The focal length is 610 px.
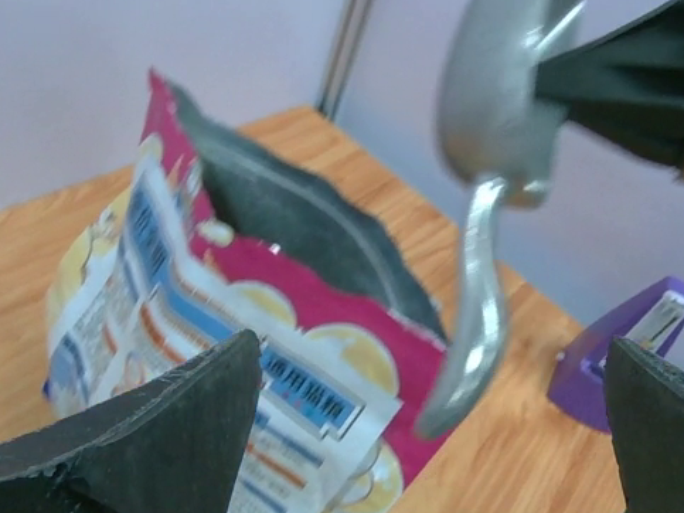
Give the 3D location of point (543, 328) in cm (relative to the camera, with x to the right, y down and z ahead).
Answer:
(27.2, 9.7, 79.7)

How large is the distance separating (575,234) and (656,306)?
0.743 feet

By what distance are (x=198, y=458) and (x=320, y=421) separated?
23.4 centimetres

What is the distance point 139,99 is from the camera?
0.740m

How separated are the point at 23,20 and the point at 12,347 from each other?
28.9 cm

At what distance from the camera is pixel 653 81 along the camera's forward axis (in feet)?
0.849

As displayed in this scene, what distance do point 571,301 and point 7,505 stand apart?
34.60 inches

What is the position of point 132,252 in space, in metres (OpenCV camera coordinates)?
(-0.127, -0.002, 0.402)

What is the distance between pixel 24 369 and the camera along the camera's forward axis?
1.927 feet

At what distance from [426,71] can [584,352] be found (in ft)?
1.477

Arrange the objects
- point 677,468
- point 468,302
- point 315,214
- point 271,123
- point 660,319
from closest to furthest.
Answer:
point 677,468, point 468,302, point 315,214, point 660,319, point 271,123

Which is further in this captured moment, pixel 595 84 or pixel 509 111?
pixel 595 84

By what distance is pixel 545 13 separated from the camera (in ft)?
0.686

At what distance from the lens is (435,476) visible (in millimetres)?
610

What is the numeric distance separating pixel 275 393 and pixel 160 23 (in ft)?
1.626

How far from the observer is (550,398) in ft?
2.348

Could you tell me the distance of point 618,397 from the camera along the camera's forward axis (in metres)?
0.127

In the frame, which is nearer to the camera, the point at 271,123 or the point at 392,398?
the point at 392,398

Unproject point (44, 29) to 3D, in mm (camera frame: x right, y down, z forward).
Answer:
(-264, -205, 603)

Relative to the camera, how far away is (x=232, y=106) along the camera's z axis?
2.856ft

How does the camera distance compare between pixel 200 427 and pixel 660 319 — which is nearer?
pixel 200 427

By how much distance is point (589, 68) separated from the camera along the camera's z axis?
268 millimetres

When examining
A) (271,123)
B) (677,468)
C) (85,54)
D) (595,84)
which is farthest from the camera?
(271,123)
